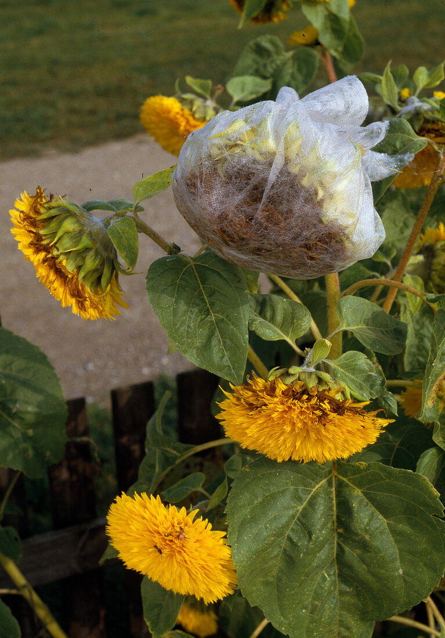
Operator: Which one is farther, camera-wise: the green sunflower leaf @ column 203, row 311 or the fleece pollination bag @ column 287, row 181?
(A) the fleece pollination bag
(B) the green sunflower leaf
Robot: B
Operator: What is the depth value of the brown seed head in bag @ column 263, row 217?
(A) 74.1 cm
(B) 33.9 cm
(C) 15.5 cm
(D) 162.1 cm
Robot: A
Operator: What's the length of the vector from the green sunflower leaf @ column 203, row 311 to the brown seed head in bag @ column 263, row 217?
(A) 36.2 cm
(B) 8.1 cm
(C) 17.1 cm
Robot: C
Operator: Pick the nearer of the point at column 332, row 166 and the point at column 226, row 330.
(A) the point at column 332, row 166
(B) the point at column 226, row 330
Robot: A
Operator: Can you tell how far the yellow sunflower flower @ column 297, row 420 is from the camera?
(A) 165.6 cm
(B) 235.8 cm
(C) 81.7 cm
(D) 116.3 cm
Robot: C
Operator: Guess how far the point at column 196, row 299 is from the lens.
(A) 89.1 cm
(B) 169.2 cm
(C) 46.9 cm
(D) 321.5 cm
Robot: A
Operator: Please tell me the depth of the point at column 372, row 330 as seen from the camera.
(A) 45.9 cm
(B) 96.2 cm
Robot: B
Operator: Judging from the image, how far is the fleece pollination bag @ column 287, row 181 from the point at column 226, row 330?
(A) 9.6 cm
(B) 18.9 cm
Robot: B
